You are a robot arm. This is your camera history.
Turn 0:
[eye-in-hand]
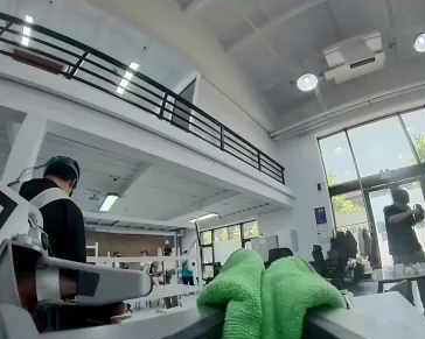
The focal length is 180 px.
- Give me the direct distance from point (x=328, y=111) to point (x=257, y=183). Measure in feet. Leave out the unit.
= 10.0
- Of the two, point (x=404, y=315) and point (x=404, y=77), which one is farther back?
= point (x=404, y=77)
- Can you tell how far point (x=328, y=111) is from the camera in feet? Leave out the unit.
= 13.9
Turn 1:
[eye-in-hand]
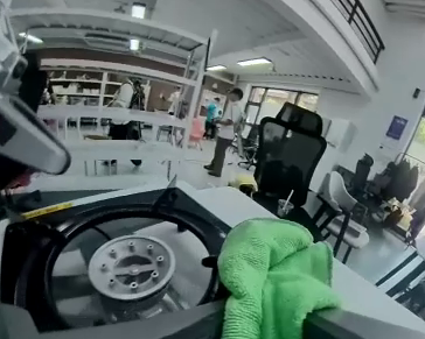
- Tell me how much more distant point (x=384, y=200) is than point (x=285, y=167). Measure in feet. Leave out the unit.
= 3.1
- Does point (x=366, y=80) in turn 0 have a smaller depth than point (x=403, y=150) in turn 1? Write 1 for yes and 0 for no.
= 0
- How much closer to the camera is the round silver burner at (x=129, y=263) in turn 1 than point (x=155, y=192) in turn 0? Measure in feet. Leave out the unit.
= 12.8
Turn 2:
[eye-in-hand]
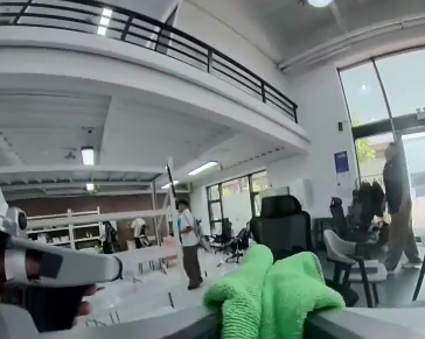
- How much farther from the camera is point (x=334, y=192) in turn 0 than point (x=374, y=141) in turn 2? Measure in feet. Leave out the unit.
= 3.9
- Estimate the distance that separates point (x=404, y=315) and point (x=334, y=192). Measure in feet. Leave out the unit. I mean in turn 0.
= 14.4
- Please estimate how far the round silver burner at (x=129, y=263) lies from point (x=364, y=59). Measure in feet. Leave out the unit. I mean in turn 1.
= 12.2
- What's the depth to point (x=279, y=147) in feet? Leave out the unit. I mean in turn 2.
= 14.5
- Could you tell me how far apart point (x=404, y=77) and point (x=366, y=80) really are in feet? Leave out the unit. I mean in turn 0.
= 3.6
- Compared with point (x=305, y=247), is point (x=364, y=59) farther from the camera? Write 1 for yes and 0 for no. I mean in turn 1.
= 1
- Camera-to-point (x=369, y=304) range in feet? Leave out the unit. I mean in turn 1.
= 0.5
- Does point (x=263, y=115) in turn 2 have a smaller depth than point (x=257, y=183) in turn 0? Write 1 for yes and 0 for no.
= 1
